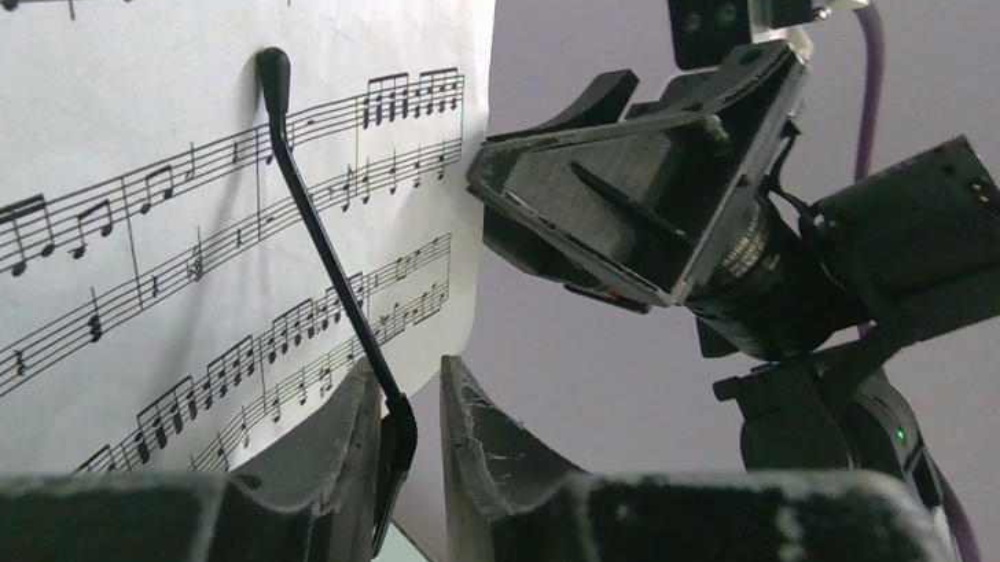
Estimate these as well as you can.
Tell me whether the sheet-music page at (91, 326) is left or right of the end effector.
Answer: left
